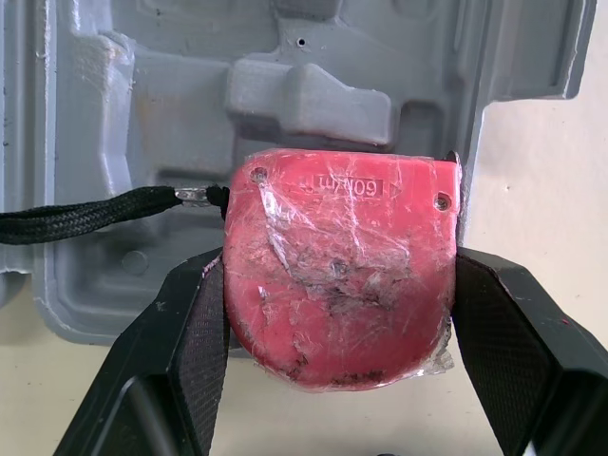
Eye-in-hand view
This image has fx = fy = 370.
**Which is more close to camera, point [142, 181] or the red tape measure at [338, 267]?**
The red tape measure at [338, 267].

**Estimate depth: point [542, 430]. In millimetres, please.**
Around 62 millimetres.

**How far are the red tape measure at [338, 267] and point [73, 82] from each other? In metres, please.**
Around 0.084 metres.

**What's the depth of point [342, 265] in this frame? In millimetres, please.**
Around 88 millimetres.

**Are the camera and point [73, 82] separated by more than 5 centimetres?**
Yes.

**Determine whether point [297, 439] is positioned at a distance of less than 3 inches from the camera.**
No.

